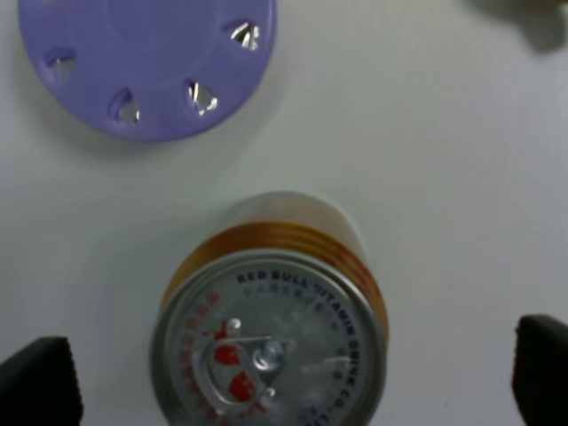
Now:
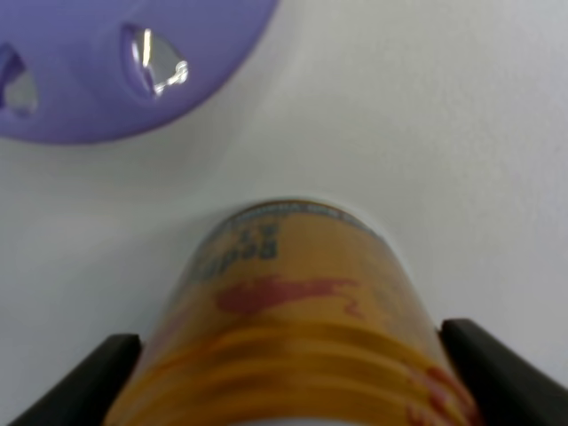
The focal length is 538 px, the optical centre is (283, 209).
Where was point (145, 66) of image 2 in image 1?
[195, 101]
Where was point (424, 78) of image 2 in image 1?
[360, 115]
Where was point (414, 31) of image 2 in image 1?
[352, 86]
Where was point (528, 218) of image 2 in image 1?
[430, 204]
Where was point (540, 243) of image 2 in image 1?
[439, 221]
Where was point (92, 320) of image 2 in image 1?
[143, 277]
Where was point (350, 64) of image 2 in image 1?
[313, 106]
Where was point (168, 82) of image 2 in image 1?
[206, 109]
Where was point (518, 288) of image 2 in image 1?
[427, 252]
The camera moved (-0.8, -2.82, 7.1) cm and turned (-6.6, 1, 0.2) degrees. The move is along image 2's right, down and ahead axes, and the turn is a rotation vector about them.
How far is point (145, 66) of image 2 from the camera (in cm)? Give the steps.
Match in image 1: (195, 101)
Lens distortion: small
With the camera's turn undone = (195, 101) rotated by (6.6, -1, -0.2) degrees = (182, 35)
Parallax in x = 182 - 145 = 37 px
Pixels from centre = 182 - 283 = -101 px
Depth = (focal length · move right - pixels from centre · move ahead) / parallax = (538 · (-0.8) - (-101) · 7.1) / 37 = (-430.4 - (-717.1)) / 37 = 286.7 / 37 = 7.7 cm
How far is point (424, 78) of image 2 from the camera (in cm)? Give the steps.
Match in image 1: (360, 115)
Lens distortion: small
With the camera's turn undone = (360, 115) rotated by (6.6, -1, -0.2) degrees = (352, 50)
Parallax in x = 352 - 424 = -72 px
Pixels from centre = 352 - 283 = 69 px
Depth = (focal length · move right - pixels from centre · move ahead) / parallax = (538 · (-0.8) - 69 · 7.1) / (-72) = (-430.4 - 489.9) / (-72) = -920.3 / (-72) = 12.8 cm
